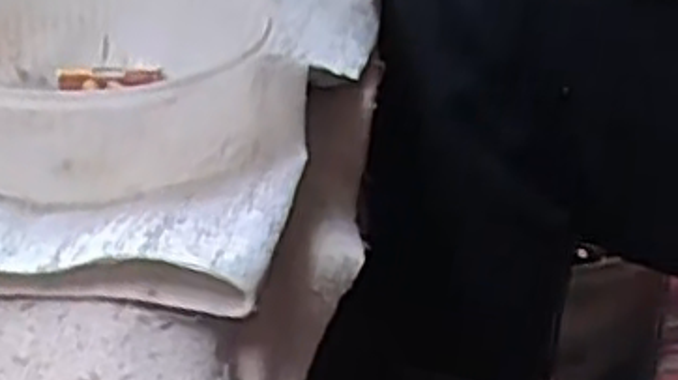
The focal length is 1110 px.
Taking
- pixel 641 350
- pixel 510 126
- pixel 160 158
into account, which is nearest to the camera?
pixel 160 158

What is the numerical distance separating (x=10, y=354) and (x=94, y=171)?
0.240 ft

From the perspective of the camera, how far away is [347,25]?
1.935 ft

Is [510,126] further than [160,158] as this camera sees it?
Yes

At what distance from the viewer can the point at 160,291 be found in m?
0.362

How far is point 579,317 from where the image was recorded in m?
0.914

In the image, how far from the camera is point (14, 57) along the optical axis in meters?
0.496

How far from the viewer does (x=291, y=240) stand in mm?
401

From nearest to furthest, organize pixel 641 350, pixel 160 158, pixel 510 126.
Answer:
pixel 160 158
pixel 510 126
pixel 641 350

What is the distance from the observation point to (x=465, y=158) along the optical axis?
668mm

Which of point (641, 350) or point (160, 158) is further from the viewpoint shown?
point (641, 350)

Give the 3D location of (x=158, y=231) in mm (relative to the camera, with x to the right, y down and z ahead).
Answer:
(-61, 14, 374)

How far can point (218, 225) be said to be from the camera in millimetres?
381

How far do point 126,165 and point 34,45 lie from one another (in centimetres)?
12.9

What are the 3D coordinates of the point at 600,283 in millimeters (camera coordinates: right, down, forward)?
(201, 72, 890)

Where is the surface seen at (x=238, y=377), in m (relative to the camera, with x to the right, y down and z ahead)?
(-0.034, 0.063, 0.377)

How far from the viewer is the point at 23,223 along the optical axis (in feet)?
1.290

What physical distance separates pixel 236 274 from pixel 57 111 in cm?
8.2

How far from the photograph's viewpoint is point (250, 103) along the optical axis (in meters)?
0.467

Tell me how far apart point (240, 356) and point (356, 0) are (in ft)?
0.920

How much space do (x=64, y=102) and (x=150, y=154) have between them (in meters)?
0.046

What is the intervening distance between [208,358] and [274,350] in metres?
0.028
